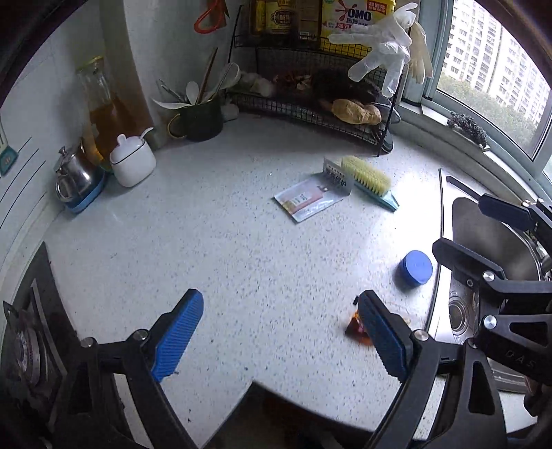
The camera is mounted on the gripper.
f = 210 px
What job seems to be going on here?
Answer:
Possibly tidying or cleaning the kitchen counter.
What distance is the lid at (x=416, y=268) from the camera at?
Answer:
Maybe 21.0 cm.
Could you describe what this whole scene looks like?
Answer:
This is a kitchen with a speckled white countertop, a metal sink on the right beside a window, and part of a stove on the left. Pots, a dark mug full of utensils and a wire rack of goods stand toward the back, while a yellow sponge-like item, a round blue object and a few other small things lie on the counter. Black mechanical parts reach in from the bottom and right edges.
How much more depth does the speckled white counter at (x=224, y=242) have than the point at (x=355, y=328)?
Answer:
6.0 cm.
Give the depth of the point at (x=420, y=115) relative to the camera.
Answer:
34.3 cm from the camera.
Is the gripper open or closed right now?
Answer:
It looks open.
